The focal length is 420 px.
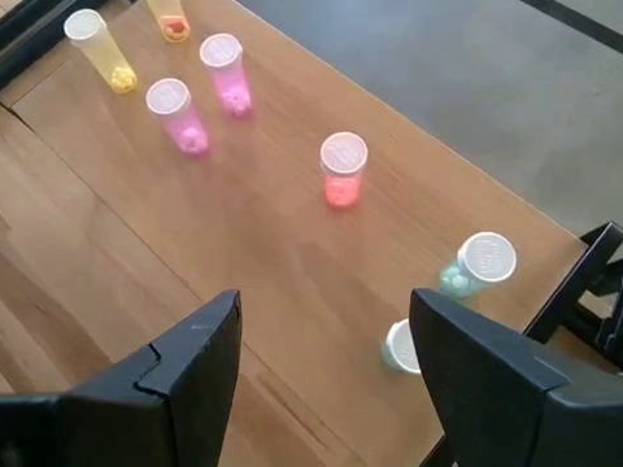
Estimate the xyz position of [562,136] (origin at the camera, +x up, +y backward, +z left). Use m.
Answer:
(0.310, -1.375, -0.802)

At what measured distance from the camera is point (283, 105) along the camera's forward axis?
0.321 meters

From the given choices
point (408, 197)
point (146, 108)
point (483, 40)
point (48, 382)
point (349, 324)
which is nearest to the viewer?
point (349, 324)

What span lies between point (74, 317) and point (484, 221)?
0.398 m

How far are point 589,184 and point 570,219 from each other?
13.8cm

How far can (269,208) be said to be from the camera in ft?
0.970

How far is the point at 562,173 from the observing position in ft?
4.385

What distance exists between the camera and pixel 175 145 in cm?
31.4

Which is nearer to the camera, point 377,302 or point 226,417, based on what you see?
point 226,417

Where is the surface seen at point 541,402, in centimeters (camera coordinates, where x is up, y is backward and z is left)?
(-2.4, -6.1, -3.3)

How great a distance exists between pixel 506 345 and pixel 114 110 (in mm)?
336

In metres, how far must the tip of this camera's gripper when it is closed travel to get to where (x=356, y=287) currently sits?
0.170

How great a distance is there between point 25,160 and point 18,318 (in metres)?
0.190

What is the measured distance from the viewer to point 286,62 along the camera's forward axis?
33.3cm

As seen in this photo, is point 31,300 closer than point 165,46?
No

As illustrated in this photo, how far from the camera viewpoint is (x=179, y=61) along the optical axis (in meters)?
0.337

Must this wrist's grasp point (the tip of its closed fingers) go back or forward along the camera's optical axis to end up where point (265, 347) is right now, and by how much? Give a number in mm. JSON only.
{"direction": "forward", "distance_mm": 158}

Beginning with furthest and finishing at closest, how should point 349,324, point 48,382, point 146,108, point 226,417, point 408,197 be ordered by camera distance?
point 48,382, point 146,108, point 408,197, point 349,324, point 226,417

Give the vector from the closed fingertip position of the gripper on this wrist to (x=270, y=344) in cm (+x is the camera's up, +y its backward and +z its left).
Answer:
(-5.2, -15.8, 3.2)

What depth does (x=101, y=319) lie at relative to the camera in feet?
1.386

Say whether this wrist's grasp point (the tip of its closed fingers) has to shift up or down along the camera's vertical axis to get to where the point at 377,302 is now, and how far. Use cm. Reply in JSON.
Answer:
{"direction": "down", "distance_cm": 2.6}

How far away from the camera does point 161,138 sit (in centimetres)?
31.6

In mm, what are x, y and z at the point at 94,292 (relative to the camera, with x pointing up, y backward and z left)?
(-62, -432, 229)

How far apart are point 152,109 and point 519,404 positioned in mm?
250

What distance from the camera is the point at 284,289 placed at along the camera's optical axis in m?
0.278

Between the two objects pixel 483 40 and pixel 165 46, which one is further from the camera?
pixel 483 40

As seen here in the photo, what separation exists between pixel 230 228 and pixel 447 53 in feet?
4.751
